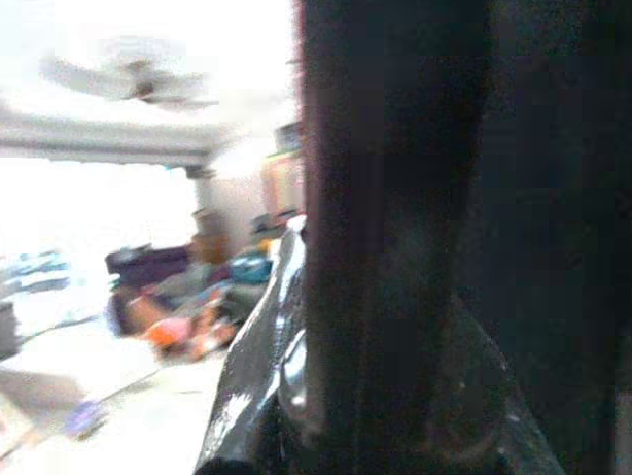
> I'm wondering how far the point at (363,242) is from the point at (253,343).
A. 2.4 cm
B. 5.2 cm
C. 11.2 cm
A
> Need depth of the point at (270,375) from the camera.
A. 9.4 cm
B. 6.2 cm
B
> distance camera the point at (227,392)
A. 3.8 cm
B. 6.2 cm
B
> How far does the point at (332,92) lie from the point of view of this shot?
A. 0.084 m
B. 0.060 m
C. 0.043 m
B
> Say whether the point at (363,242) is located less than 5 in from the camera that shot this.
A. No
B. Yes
B
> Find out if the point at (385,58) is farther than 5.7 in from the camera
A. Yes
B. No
B
